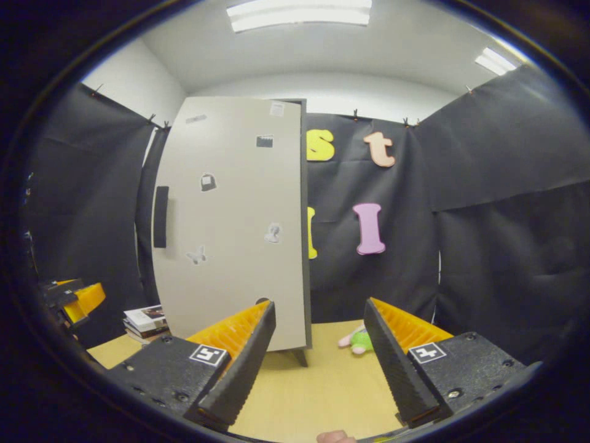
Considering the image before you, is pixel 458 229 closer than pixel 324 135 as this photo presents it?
Yes

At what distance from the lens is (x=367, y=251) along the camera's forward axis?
36.47 inches

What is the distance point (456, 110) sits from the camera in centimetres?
60.8

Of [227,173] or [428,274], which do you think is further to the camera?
[428,274]

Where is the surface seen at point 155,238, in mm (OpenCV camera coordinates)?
(-268, 34, 305)

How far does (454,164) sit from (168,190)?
3.844ft

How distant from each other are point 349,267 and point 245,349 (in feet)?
3.03

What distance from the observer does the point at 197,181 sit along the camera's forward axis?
34.4 centimetres

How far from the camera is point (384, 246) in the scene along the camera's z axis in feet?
3.02

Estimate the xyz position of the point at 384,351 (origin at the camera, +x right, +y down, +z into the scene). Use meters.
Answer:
(0.049, 0.086, 0.081)

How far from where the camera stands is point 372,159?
1012 millimetres

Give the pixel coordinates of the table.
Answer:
(326, 382)

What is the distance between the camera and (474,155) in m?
0.59

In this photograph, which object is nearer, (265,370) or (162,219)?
(162,219)

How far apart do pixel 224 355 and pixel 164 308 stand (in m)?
0.35

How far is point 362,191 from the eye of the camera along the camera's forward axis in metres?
1.00

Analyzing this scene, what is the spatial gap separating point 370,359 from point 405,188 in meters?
0.96

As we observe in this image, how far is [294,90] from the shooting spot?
3.964 ft
